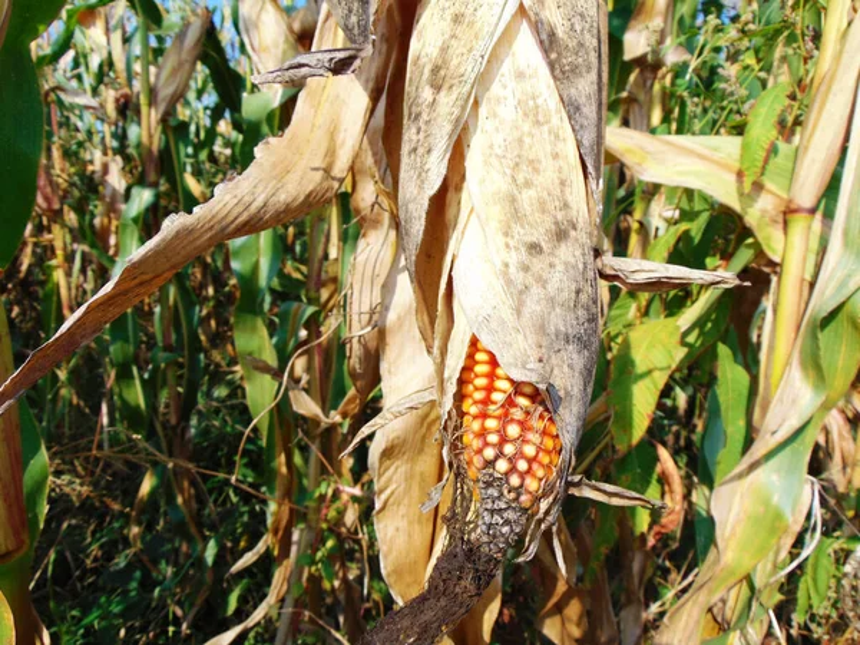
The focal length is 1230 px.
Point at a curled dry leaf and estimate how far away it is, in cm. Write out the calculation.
Position in the image: (403, 447)
Endpoints: (400, 255), (406, 599)
Span in the image = sqrt((406 - 400)^2 + (599 - 255)^2) = 344 px
Actual span ≈ 15.5 cm
Depth = focal length * actual span / span in the image = 1230 * 15.5 / 344 = 55.4 cm
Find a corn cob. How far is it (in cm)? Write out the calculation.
Position in the image: (505, 446)
Endpoints: (476, 337), (513, 541)
Span in the image = sqrt((513 - 476)^2 + (541 - 337)^2) = 207 px
Actual span ≈ 7.5 cm
Depth = focal length * actual span / span in the image = 1230 * 7.5 / 207 = 44.6 cm
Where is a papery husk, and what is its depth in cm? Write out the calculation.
Position in the image: (529, 242)
Endpoints: (512, 19), (529, 556)
Span in the image = sqrt((529 - 512)^2 + (556 - 19)^2) = 537 px
Actual span ≈ 19.8 cm
Depth = focal length * actual span / span in the image = 1230 * 19.8 / 537 = 45.4 cm
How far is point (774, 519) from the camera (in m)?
0.563
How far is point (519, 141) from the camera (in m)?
0.454
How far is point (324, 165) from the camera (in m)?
0.509
